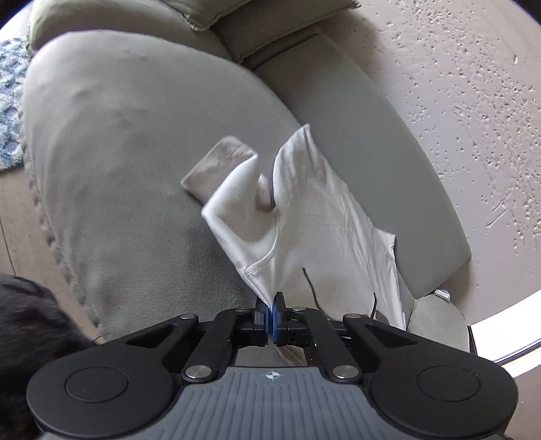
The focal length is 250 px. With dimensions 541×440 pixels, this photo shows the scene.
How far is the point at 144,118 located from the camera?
20.6 centimetres

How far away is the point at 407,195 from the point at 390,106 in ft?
0.870

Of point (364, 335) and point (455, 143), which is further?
point (455, 143)

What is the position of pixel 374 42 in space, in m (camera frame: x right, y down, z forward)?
(0.327, -0.634, 0.584)

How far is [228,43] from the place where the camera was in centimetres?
55.6

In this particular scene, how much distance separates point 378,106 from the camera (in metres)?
0.602

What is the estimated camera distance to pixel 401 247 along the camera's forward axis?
24.80 inches

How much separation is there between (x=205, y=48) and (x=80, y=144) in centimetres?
50.2

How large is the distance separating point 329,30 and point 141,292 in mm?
921

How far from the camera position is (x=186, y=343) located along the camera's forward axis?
7.9 cm

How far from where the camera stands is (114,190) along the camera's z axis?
16.6cm

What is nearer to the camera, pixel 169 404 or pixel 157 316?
pixel 169 404

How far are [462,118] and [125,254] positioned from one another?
878 millimetres

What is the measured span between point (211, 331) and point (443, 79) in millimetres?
884

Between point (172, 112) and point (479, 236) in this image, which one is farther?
point (479, 236)

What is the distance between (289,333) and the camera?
10.2cm

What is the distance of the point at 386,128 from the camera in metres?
0.605

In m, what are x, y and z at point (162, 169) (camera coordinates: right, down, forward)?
(-0.096, -0.060, 0.198)

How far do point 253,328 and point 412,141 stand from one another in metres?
0.716

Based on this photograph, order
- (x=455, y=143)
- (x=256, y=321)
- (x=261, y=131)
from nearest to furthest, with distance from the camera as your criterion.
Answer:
1. (x=256, y=321)
2. (x=261, y=131)
3. (x=455, y=143)

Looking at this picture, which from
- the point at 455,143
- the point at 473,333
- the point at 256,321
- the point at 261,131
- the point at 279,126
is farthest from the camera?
the point at 473,333

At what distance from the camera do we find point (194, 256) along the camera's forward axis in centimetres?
19.0

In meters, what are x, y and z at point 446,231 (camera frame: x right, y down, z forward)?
(0.495, -0.019, 0.600)
